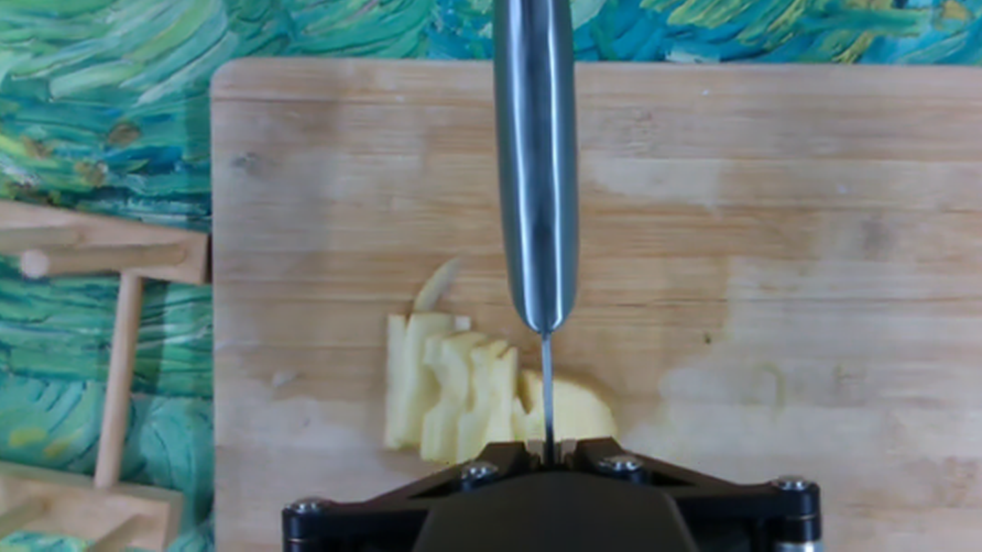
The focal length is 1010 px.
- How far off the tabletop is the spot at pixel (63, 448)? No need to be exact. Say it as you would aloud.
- zero centimetres
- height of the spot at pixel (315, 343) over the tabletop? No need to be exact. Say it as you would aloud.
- two centimetres
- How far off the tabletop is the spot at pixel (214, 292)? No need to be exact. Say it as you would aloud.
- two centimetres
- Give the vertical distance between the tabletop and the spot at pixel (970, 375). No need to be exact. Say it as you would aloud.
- two centimetres
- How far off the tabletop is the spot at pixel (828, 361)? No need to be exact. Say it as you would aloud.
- two centimetres
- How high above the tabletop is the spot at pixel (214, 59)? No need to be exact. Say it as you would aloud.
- zero centimetres
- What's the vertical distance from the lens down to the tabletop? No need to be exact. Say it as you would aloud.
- thirty-six centimetres
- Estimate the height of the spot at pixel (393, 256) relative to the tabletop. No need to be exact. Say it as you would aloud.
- two centimetres
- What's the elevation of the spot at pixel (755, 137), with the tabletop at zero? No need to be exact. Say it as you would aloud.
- two centimetres
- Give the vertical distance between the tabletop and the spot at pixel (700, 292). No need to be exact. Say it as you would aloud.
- two centimetres
